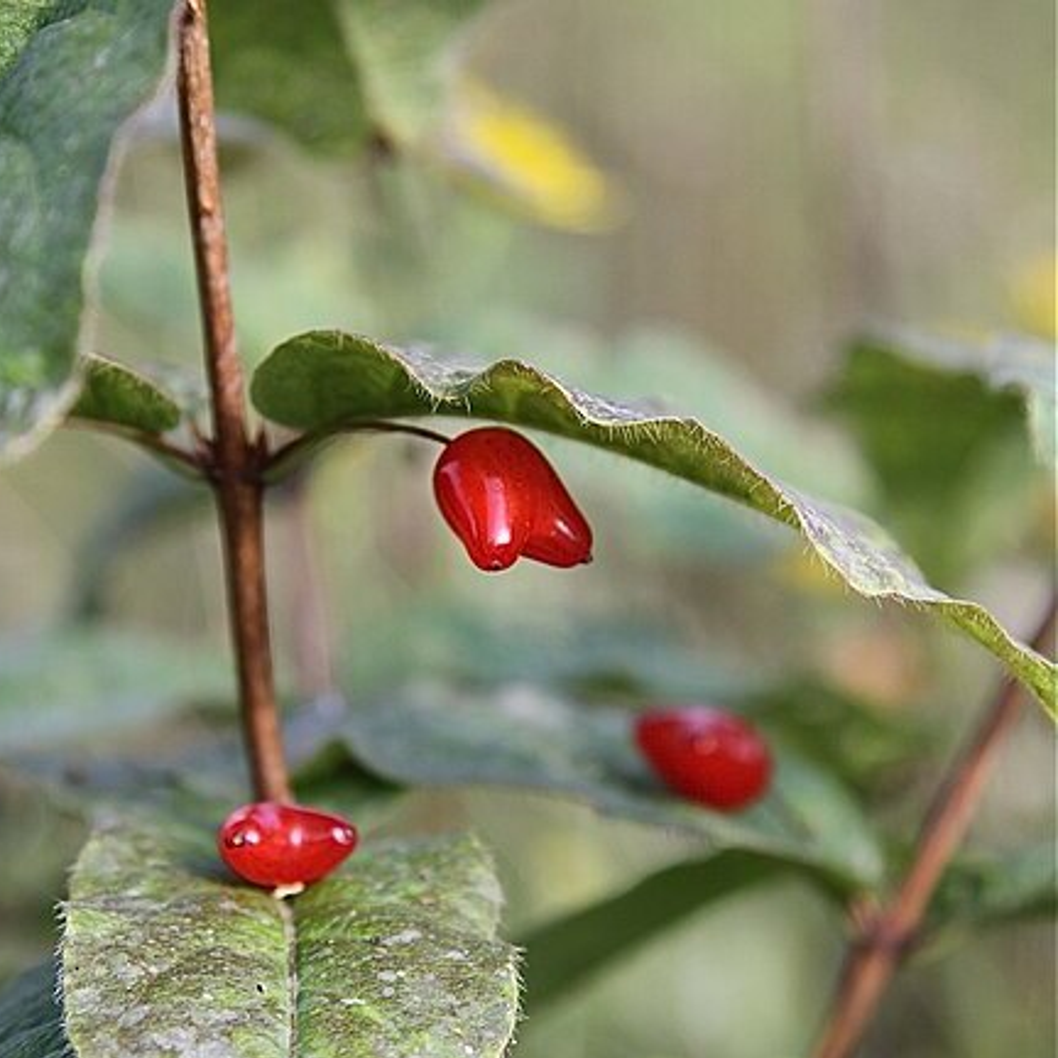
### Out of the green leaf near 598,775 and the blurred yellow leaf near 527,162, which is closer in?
The green leaf.

